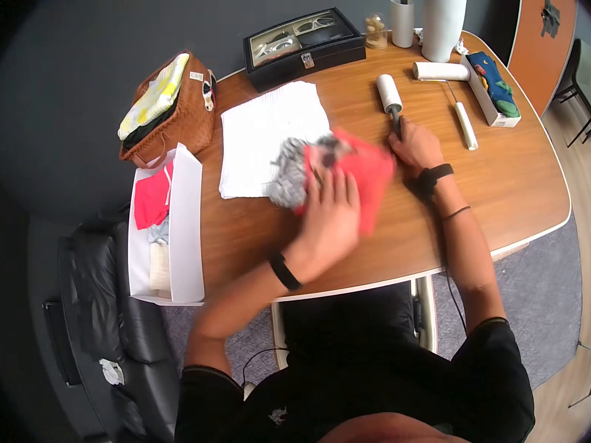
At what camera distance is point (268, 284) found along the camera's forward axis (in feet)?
1.152

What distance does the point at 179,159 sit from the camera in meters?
0.504

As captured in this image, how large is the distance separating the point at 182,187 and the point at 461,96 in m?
0.767

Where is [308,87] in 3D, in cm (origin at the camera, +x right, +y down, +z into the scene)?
(2.8, -34.6, 51.3)

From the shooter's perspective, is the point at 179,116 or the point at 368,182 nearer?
the point at 368,182

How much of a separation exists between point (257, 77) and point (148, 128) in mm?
330

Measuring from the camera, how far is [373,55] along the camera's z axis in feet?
1.631

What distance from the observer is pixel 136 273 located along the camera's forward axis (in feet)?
1.687

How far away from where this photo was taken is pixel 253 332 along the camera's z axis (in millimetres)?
1253

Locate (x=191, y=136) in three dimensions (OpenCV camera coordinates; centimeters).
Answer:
(-29.6, -23.9, 56.0)

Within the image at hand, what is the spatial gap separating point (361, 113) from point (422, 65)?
0.229 meters

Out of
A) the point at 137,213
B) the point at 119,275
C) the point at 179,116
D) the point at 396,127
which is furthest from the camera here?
the point at 119,275

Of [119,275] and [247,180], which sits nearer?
[247,180]

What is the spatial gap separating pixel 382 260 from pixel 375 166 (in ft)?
0.603

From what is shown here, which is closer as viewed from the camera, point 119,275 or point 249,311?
point 249,311

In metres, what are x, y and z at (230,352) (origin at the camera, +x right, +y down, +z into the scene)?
(-0.447, 0.872, 1.289)

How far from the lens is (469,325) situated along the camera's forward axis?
10.26 inches

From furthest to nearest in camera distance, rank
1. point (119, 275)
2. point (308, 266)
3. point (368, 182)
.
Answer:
point (119, 275), point (368, 182), point (308, 266)

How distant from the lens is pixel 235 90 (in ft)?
2.144

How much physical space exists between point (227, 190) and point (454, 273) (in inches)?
19.96

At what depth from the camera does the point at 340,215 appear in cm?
34.2

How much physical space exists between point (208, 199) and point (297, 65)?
439 mm

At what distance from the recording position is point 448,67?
1.290 ft
